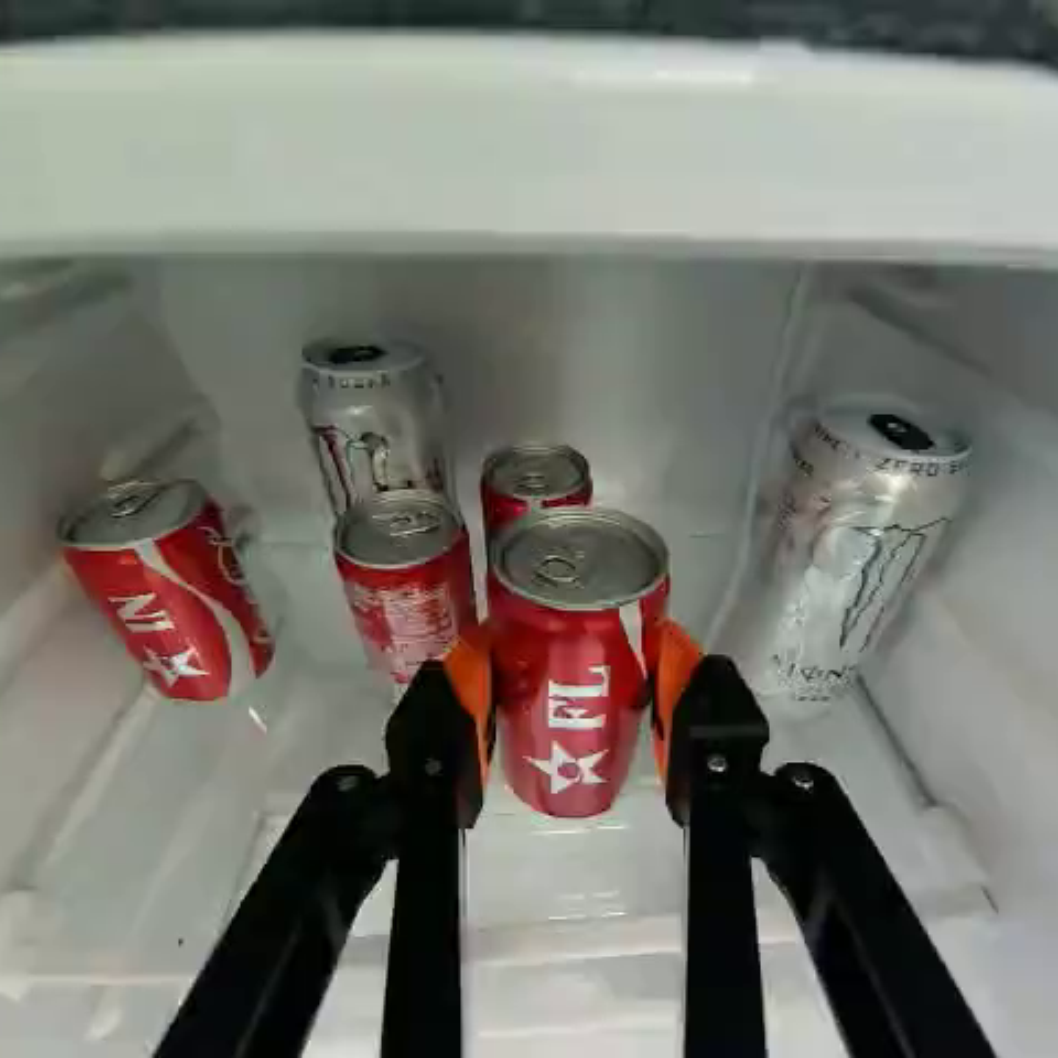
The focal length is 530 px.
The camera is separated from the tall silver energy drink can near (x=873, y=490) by 18.7 centimetres.
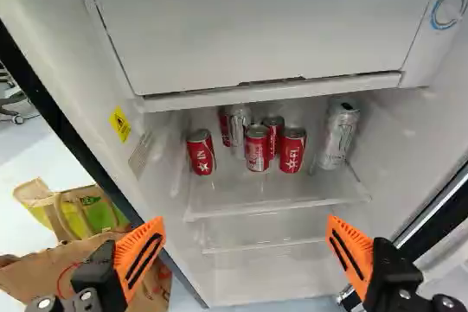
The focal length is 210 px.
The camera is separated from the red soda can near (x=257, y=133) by 45.3 centimetres.
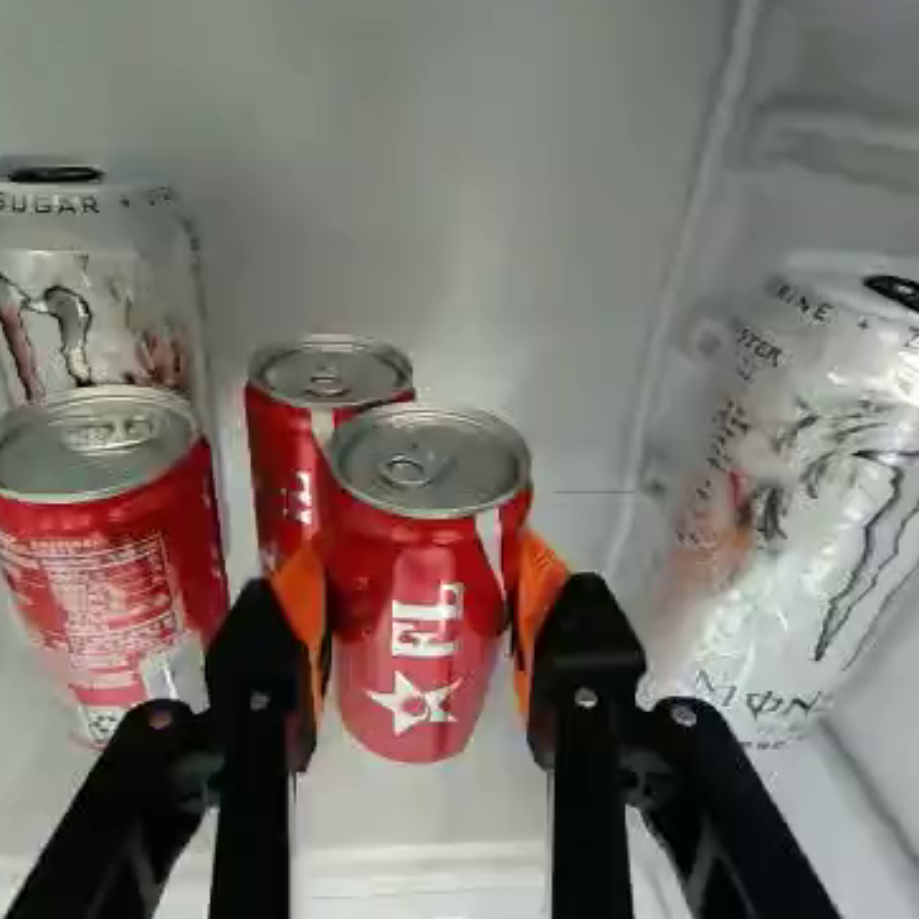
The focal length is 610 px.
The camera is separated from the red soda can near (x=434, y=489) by 13.4 centimetres.
